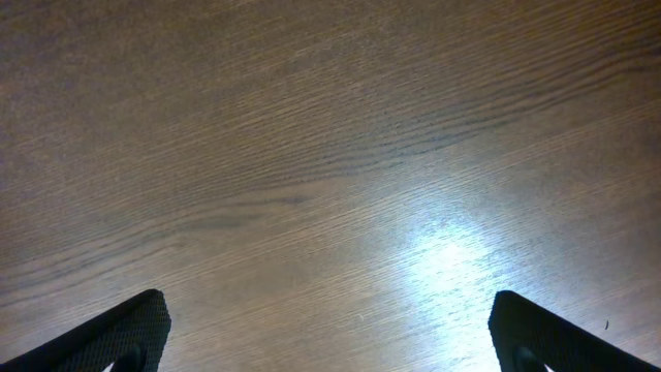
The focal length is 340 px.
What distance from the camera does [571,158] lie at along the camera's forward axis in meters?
0.261

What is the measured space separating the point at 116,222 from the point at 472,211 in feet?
0.885

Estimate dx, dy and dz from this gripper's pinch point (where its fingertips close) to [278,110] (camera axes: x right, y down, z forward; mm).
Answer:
(-33, -86, 135)

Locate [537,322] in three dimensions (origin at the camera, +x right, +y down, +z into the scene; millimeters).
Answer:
(47, 31, 75)

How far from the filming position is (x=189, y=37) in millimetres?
212

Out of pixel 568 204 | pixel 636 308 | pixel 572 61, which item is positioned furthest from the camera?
pixel 636 308

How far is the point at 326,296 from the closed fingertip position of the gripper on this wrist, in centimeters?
18.9

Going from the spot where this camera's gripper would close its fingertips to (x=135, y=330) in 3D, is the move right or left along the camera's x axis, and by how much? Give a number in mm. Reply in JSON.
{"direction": "left", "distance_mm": 46}

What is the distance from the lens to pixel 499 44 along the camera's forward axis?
0.757 ft

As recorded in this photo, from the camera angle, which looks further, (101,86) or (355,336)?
(355,336)

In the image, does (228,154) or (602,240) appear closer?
(228,154)

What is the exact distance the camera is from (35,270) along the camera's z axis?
246 mm

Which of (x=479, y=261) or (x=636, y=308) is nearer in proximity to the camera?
(x=479, y=261)

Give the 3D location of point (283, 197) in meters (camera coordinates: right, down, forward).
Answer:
(-0.032, 0.010, 0.248)

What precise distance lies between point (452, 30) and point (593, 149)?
15.0cm

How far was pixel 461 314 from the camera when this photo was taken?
0.294m

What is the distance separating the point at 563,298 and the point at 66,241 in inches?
16.21

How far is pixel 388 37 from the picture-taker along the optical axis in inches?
8.77

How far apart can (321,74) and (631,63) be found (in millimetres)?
227

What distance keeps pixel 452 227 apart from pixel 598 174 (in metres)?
0.125

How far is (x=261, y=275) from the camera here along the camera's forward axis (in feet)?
0.868

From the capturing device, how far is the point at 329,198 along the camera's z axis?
25.2cm

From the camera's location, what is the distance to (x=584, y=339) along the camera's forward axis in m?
0.065

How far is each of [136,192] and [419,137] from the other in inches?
8.14

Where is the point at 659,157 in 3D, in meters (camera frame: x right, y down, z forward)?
(0.267, -0.022, 0.267)

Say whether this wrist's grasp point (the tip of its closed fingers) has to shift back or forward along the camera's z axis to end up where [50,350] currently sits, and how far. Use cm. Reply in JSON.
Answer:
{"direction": "back", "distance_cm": 3.4}

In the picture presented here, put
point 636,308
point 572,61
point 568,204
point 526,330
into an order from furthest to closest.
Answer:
point 636,308
point 568,204
point 572,61
point 526,330
